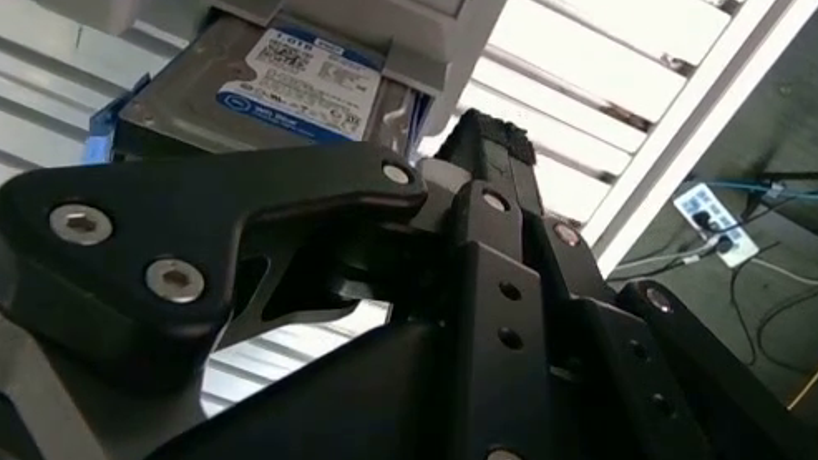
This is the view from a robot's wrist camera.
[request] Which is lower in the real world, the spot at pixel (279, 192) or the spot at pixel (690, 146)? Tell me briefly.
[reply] The one that's lower is the spot at pixel (690, 146).
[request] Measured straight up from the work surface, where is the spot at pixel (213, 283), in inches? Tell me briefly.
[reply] Measured up from the work surface, the spot at pixel (213, 283) is at 11.6 in.
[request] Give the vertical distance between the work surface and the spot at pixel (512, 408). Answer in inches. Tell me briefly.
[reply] Measured up from the work surface, the spot at pixel (512, 408) is at 11.9 in.
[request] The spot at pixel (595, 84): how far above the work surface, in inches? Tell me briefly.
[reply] Relative to the work surface, the height of the spot at pixel (595, 84) is 0.0 in.
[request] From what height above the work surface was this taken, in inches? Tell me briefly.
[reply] The camera is 13.8 in above the work surface.
